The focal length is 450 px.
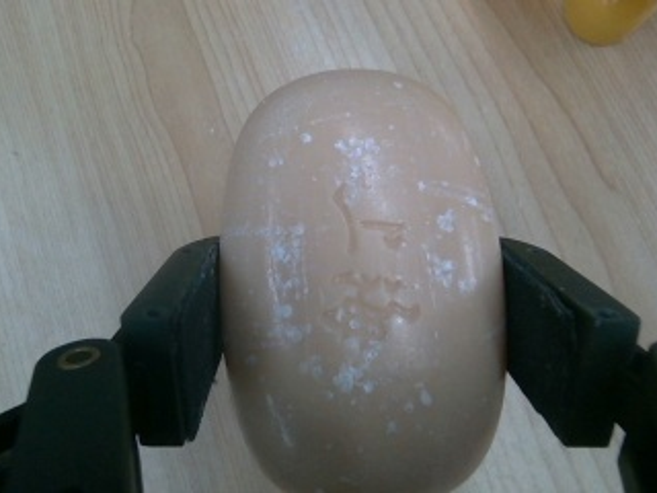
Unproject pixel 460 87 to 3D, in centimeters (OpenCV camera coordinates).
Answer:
(4.9, -5.8, 16.4)

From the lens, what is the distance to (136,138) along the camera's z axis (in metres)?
0.157

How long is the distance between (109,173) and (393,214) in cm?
11.9

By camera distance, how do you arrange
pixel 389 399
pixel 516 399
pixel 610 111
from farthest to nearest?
pixel 610 111 → pixel 516 399 → pixel 389 399

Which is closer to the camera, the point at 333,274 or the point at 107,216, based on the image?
the point at 333,274

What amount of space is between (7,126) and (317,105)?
13.5 cm

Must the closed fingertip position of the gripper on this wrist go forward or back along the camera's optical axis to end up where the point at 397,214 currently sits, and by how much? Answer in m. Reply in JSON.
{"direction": "back", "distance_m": 0.035}

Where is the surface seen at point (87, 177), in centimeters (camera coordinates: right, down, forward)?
(-8.4, -2.4, 15.4)

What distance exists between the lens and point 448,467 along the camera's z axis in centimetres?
7.5

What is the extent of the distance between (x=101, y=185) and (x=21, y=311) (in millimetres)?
49

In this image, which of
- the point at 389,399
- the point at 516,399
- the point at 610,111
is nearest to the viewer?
the point at 389,399

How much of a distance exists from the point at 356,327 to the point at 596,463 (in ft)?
0.381

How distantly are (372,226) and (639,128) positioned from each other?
0.143 m

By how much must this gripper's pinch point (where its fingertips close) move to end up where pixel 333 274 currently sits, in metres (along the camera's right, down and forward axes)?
(-0.006, -0.002, -0.038)

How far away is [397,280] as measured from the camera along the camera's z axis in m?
0.074

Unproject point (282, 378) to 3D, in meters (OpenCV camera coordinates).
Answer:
(-0.008, 0.022, 0.074)

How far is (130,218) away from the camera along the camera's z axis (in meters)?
0.152

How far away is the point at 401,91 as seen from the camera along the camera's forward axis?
89mm

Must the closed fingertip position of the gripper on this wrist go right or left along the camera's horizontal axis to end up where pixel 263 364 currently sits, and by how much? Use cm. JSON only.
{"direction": "left", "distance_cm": 1.8}

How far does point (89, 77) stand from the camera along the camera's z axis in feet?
0.529

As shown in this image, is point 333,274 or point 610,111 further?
point 610,111

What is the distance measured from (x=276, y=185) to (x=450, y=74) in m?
0.113

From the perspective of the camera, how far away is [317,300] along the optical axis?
74 millimetres

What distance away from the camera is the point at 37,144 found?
0.512 feet

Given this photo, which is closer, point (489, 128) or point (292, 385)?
point (292, 385)

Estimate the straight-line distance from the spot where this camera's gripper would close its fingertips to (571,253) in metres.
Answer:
0.086

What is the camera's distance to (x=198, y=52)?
0.164m
